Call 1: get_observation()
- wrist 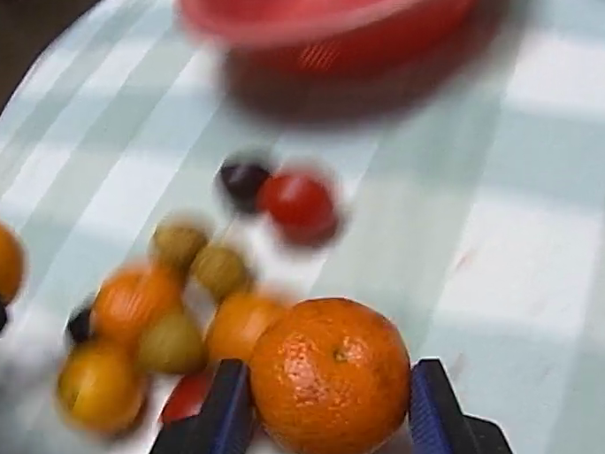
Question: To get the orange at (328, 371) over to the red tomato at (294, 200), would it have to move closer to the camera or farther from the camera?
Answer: farther

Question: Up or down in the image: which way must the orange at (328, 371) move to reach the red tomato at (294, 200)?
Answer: up

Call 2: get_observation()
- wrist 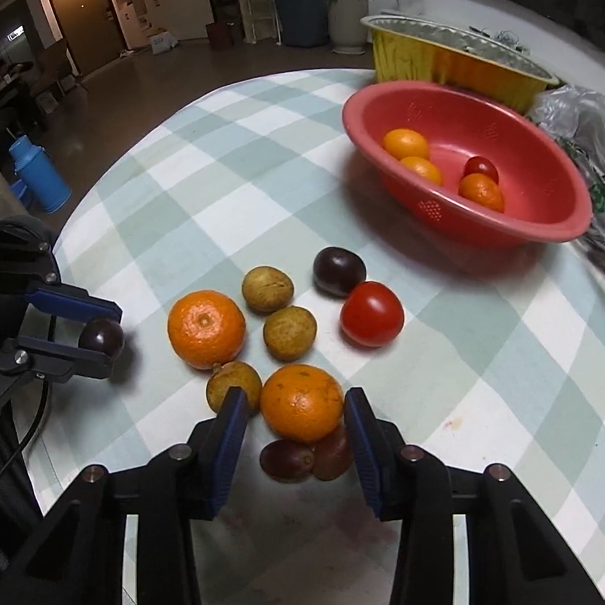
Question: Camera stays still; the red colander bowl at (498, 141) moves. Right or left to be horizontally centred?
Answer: left

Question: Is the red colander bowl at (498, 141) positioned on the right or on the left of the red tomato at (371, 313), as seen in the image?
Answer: right

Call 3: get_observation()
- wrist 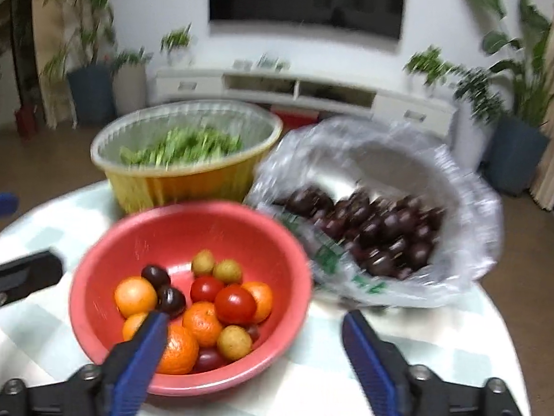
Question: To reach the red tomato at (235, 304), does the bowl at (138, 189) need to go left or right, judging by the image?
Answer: right

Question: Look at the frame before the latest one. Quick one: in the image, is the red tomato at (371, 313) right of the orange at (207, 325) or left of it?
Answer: right

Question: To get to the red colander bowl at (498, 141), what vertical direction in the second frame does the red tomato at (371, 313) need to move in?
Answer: up

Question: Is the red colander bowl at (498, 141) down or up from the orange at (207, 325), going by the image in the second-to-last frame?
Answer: up

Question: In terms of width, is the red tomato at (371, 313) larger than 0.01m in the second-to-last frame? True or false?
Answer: true

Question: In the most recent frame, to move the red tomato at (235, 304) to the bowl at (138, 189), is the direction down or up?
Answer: up

